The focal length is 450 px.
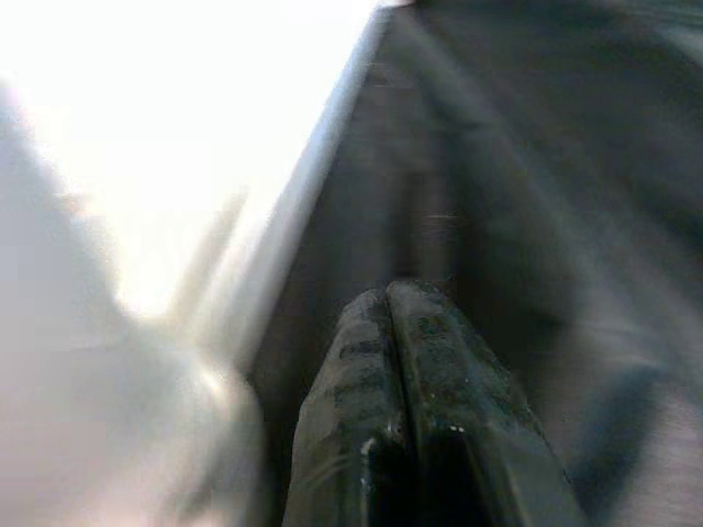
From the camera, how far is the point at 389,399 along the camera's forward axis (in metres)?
0.061

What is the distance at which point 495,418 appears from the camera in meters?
0.057

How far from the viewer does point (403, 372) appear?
6.6 centimetres

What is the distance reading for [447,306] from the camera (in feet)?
0.260

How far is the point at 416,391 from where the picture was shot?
0.200 ft

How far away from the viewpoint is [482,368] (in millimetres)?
64

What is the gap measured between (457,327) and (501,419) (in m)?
0.018

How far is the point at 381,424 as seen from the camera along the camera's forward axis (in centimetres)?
5.8

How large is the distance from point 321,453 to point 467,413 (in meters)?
0.019

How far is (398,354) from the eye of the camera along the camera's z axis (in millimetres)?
70

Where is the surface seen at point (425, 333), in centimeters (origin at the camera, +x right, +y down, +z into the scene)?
(1.2, 1.2, 7.0)

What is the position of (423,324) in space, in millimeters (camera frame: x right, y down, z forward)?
(12, 11, 72)

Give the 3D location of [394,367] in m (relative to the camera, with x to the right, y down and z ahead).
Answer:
(0.006, 0.017, 0.067)

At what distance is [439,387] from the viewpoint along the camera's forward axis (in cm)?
6.0
